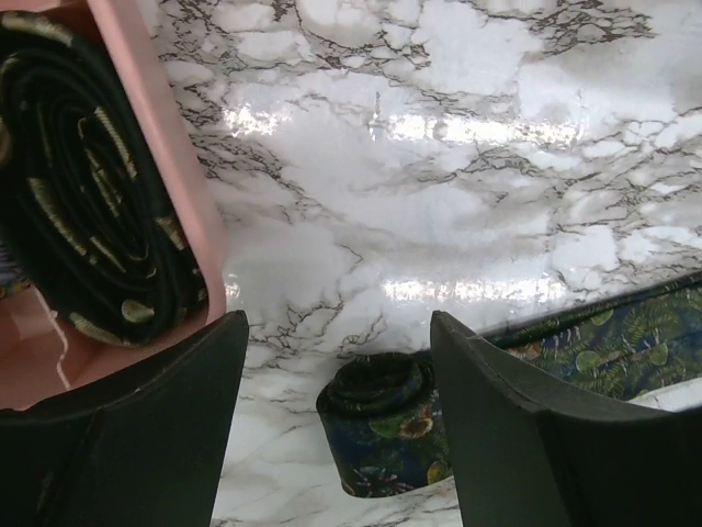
Right now, the pink tray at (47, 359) is 13.9cm from the gripper tips.
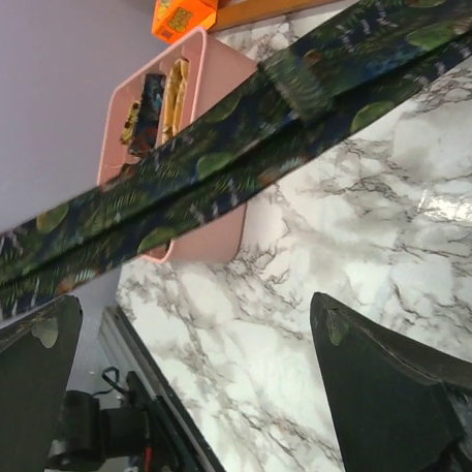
Right now, the pink tray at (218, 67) is 30.7cm from the gripper tips.
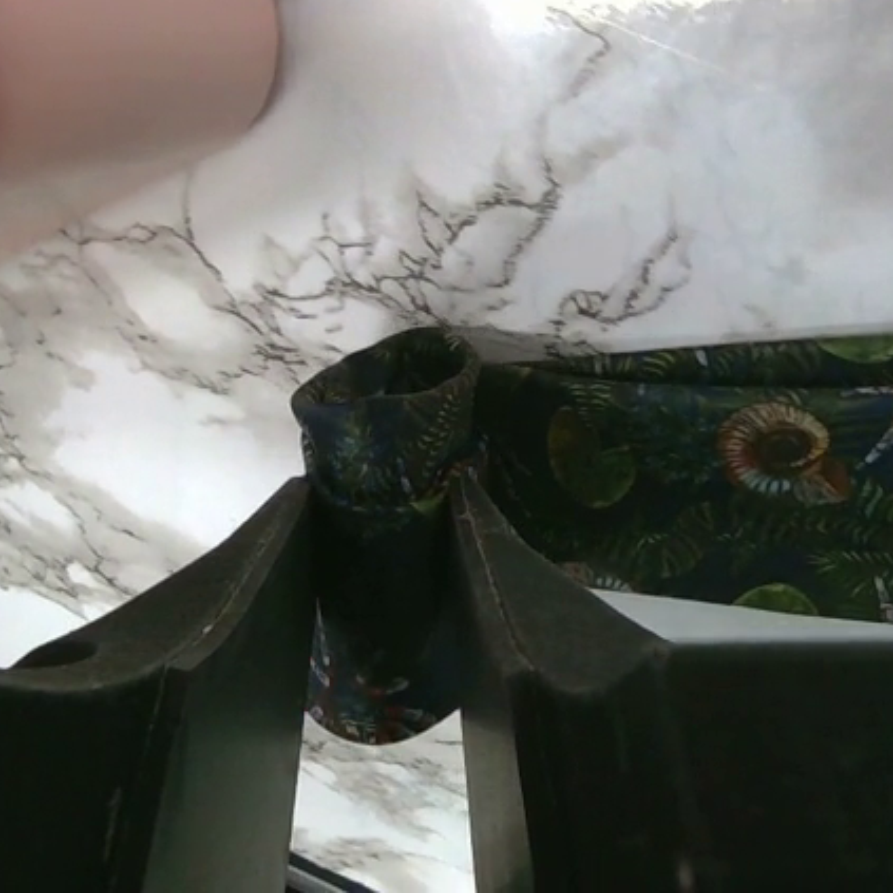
Right now, the pink tray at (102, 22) is 9.0cm from the gripper tips.
